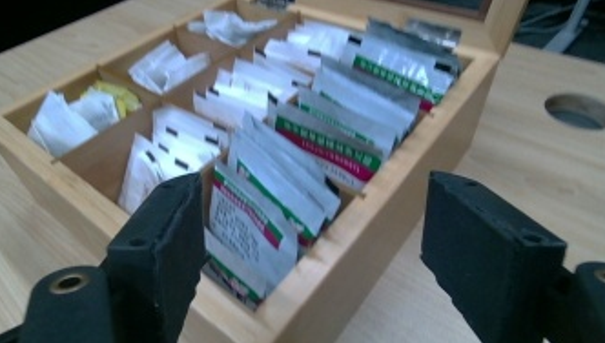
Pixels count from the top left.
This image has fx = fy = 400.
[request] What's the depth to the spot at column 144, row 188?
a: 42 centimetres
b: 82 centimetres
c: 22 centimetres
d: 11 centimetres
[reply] c
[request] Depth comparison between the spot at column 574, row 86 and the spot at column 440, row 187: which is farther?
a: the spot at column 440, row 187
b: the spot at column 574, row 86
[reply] b
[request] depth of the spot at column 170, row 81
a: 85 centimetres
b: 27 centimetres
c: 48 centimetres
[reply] b
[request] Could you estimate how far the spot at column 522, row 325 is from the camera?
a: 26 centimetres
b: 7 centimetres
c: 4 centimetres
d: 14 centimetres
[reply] b
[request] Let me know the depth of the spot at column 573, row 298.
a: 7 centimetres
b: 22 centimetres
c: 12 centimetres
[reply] a
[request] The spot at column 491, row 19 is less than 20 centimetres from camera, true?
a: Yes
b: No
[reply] b
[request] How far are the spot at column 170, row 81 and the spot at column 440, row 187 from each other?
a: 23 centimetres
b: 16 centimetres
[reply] a
